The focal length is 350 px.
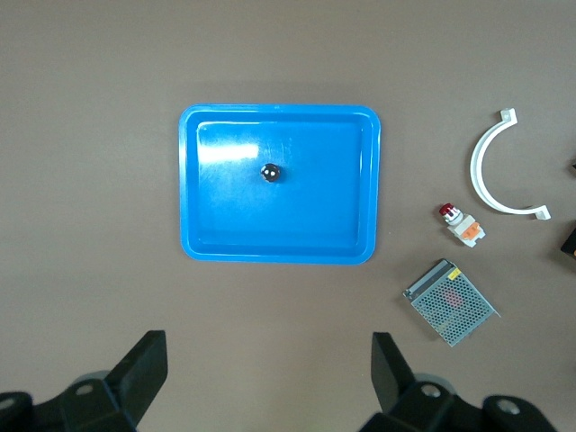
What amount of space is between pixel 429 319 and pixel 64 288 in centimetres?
66.9

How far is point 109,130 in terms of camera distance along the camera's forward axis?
0.611 m

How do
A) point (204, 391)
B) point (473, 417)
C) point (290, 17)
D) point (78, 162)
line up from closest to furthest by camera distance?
point (473, 417) → point (290, 17) → point (78, 162) → point (204, 391)

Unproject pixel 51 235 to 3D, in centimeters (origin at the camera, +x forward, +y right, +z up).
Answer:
(63.7, -44.1, -2.8)

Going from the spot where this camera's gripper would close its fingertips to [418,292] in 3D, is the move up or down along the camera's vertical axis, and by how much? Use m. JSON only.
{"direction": "down", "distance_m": 0.064}

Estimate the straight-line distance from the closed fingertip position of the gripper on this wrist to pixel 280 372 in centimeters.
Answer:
54.3

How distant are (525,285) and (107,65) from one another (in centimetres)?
83.5

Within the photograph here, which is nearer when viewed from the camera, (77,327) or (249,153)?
(249,153)

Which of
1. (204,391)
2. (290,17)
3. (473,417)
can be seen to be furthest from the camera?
(204,391)

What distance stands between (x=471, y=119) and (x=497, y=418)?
0.604m

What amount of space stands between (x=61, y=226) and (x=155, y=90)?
30.2cm

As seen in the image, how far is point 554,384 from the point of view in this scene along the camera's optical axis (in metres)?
0.646

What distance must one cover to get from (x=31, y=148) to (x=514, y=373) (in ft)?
3.203

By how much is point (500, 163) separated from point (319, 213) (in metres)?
0.326

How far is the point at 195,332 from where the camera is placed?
0.653m

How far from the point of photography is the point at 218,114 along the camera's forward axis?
583 mm

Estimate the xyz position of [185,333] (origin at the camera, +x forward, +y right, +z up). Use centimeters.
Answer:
(65.4, -19.7, -21.3)

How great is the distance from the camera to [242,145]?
607 mm

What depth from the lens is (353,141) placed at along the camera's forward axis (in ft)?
1.972

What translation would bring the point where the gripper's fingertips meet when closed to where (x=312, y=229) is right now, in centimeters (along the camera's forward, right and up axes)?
(45.7, 4.9, 4.6)

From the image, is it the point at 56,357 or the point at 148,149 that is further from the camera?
the point at 56,357

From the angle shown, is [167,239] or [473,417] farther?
[167,239]

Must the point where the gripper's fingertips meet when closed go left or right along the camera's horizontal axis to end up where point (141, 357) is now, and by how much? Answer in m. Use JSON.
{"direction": "left", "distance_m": 0.044}

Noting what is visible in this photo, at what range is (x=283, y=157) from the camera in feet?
1.993

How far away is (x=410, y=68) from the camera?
58.4cm

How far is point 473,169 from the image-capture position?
0.588 m

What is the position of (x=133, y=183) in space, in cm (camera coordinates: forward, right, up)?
(62.1, -28.1, 6.6)
